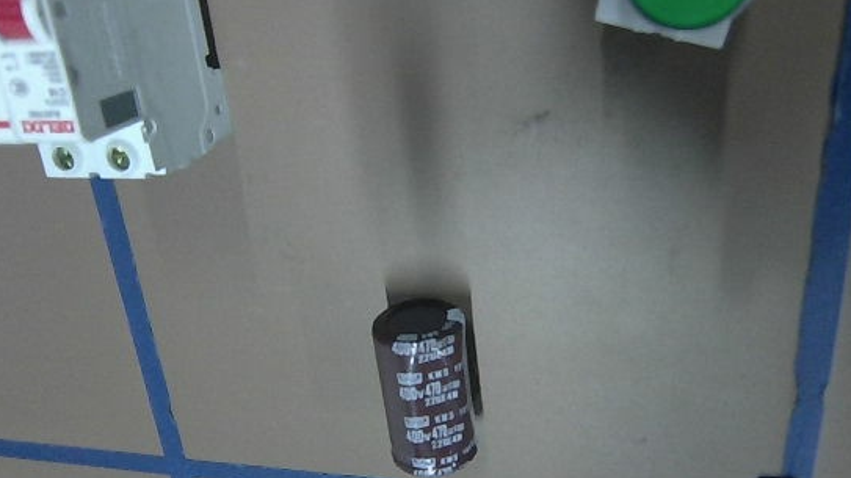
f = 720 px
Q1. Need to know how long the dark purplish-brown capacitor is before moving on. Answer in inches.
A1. 2.2 inches.

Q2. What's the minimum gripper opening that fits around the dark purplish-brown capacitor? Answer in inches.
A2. 1.0 inches.

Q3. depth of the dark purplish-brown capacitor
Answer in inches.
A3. 8.7 inches.

